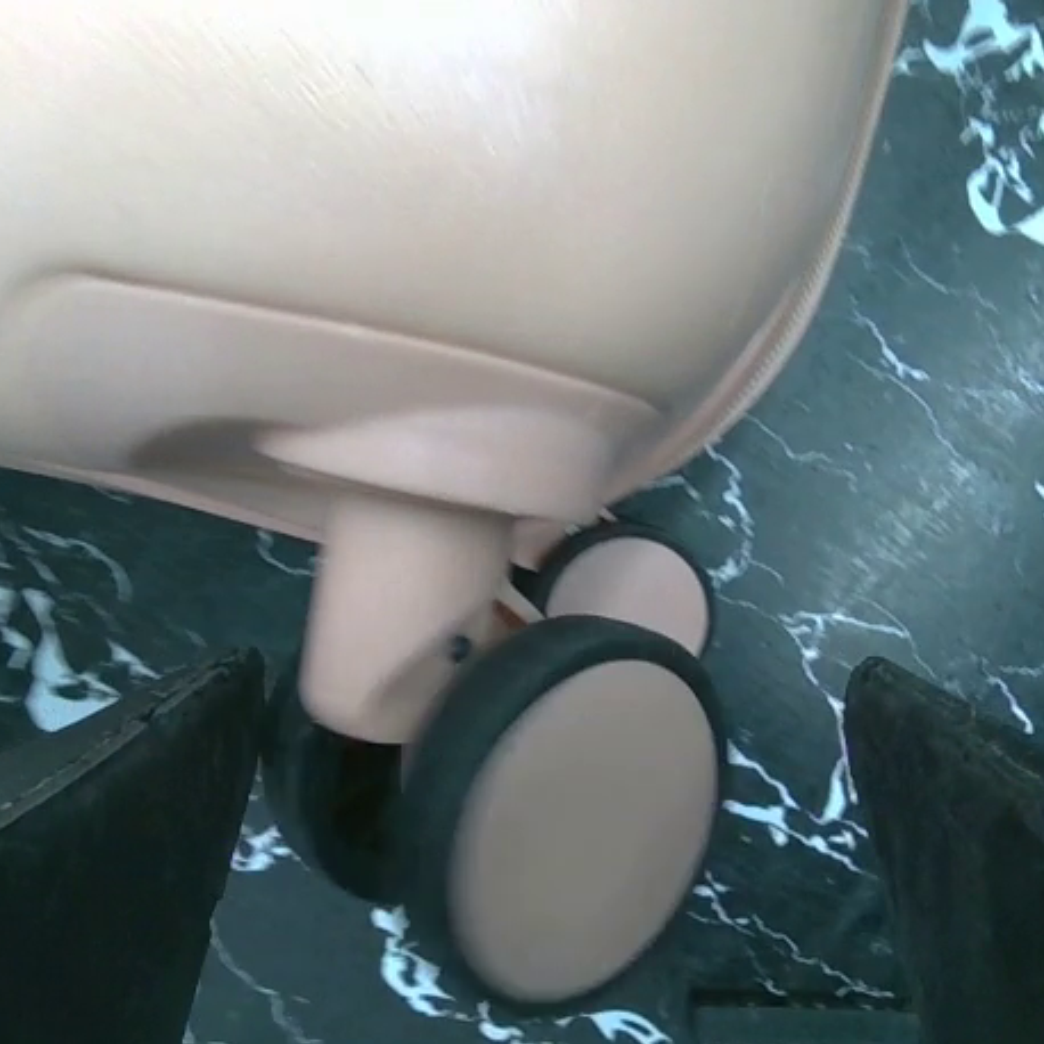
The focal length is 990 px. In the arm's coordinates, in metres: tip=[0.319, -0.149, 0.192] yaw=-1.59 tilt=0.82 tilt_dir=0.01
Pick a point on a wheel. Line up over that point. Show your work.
Wheel: pixel (621, 575)
Where the gripper would land: (568, 592)
Error right in the picture ≈ 0.015 m
Error up in the picture ≈ 0.005 m
Picture right, in the arm's axes = (cos(yaw), sin(yaw)) = (cos(-1.59), sin(-1.59)) = (-0.019, -1.000)
Picture up, in the arm's axes = (-sin(yaw), cos(yaw)) = (1.000, -0.019)
Move = error right · picture right + error up · picture up = 0.015 · (-0.019, -1.000) + 0.005 · (1.000, -0.019) = (0.005, -0.015) m
Goal = tip + move = (0.319, -0.149) + (0.005, -0.015) = (0.324, -0.164) m
Distance to move = √(0.005² + (-0.015)²) = 0.016 m
Lined up before moving (within 0.02 m)? 0.016 < 0.02, so yes
